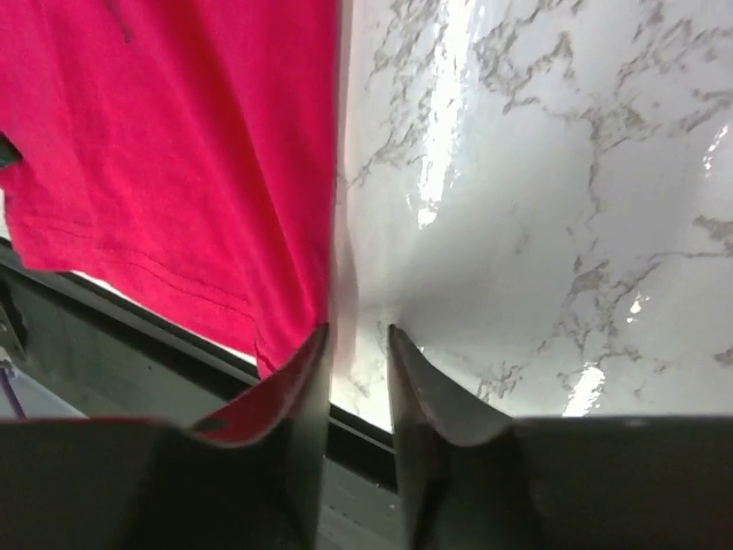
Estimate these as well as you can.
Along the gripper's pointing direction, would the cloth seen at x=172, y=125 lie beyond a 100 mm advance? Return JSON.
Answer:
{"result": false}
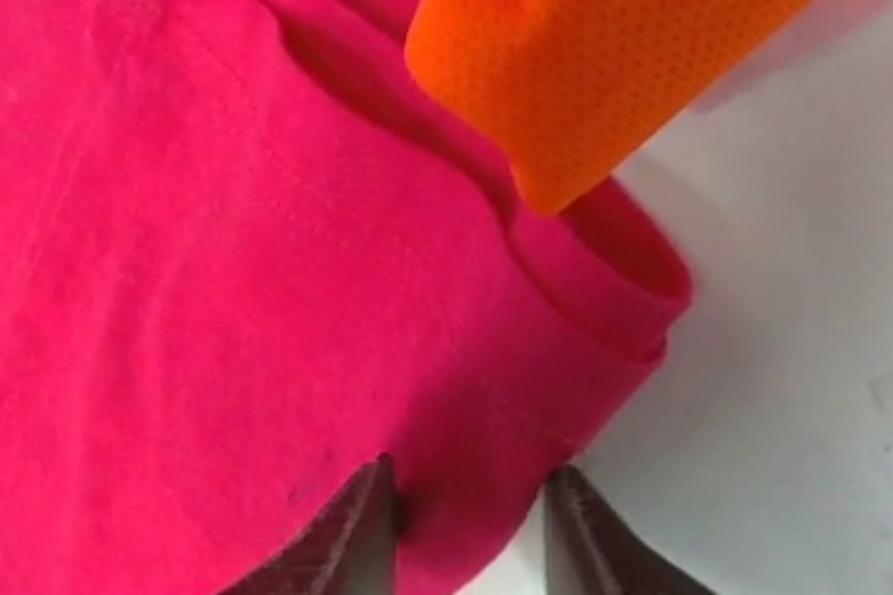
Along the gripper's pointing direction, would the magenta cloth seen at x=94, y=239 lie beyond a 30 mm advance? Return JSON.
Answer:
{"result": true}
